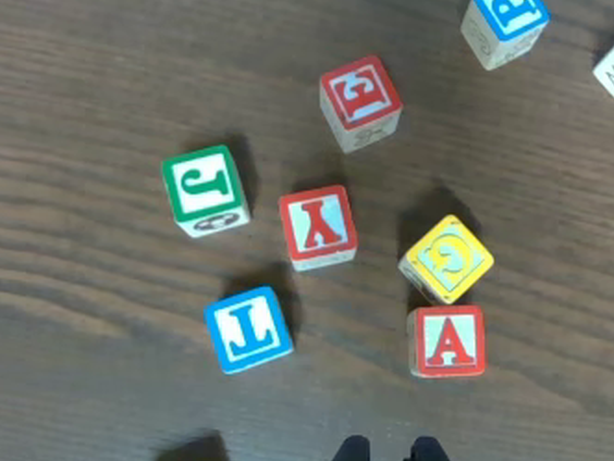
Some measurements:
Q1. For my lab report, what is the width of the yellow cube near (444,263)? No need to be exact.
A1. 33 mm.

Q2. please estimate depth for the yellow cube near (444,263)
No need to be exact.
A2. 268 mm.

